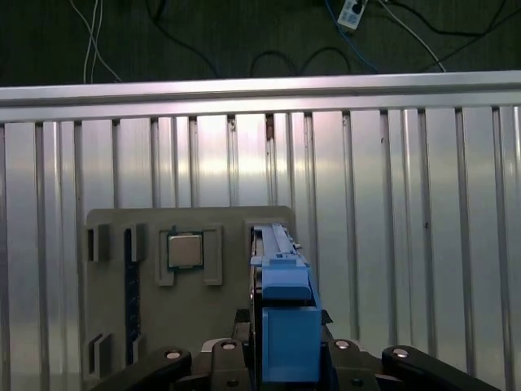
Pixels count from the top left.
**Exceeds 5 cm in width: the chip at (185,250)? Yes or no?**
No.

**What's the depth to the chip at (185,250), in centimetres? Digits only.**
31.4

